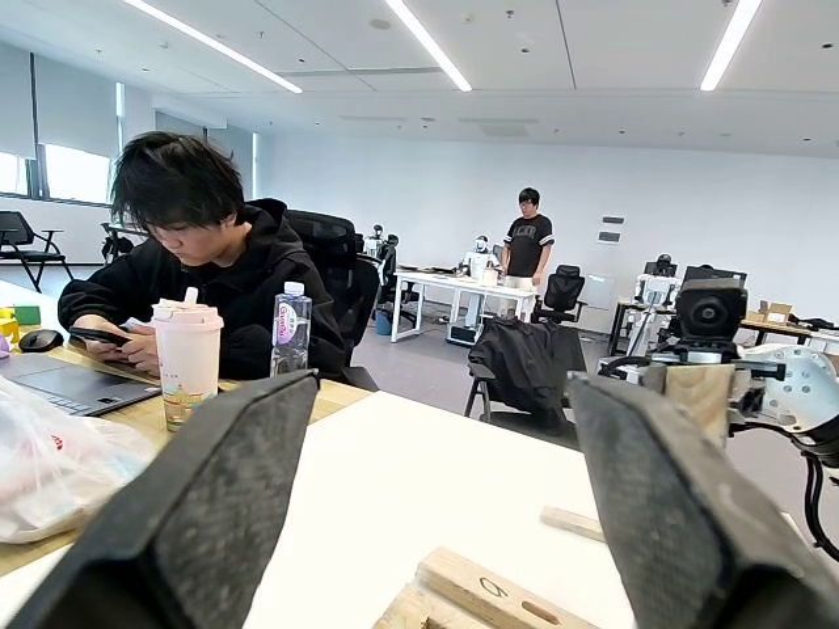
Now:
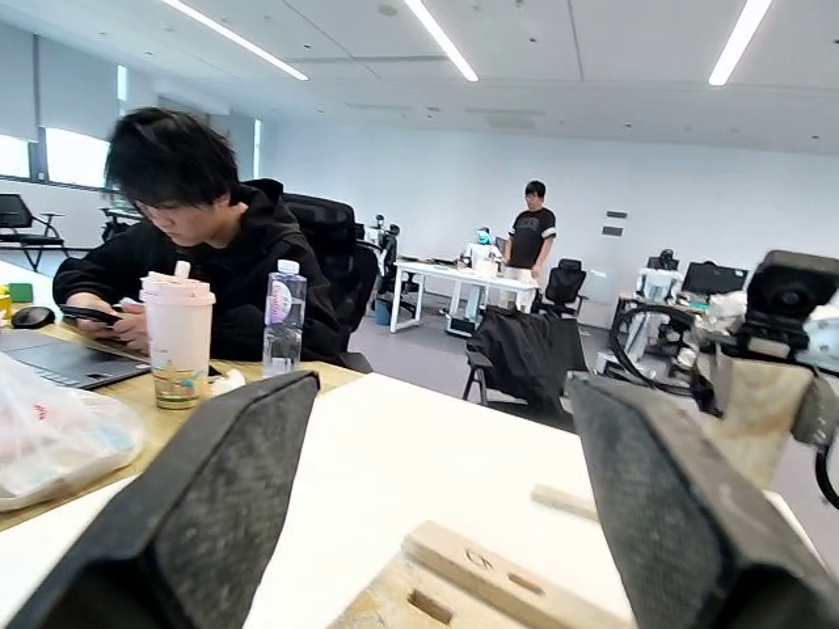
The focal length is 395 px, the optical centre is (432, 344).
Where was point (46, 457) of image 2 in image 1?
[65, 489]
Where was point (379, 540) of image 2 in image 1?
[393, 566]
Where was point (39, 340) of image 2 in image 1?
[48, 364]
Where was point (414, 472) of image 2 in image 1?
[424, 493]
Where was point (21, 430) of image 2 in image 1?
[40, 461]
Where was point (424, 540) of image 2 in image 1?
[437, 567]
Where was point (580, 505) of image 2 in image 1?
[588, 526]
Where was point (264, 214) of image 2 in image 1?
[268, 233]
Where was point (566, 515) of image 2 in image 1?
[575, 537]
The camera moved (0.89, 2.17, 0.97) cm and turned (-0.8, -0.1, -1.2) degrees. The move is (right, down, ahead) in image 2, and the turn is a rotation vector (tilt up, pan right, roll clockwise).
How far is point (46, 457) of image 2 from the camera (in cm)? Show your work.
Match in image 1: (65, 489)
Lens distortion: small
Without the rotation = (65, 489) rotated by (0.8, 0.1, 1.2) degrees = (65, 475)
Shift in x = 65 − 46 = 19 px
Pixels from centre = 65 − 432 = -367 px
Depth = (focal length × move right − pixels from centre × move ahead) / shift = (395 × 0.89 − (-367) × 0.97) / 19 = (351.55 − (-355.99)) / 19 = 707.54 / 19 = 37.2 cm
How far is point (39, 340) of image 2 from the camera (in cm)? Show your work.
Match in image 1: (48, 364)
Lens distortion: small
Without the rotation = (48, 364) rotated by (0.8, 0.1, 1.2) degrees = (49, 350)
Shift in x = 49 − 39 = 10 px
Pixels from centre = 49 − 432 = -383 px
Depth = (focal length × move right − pixels from centre × move ahead) / shift = (395 × 0.89 − (-383) × 0.97) / 10 = (351.55 − (-371.51)) / 10 = 723.06 / 10 = 72.3 cm
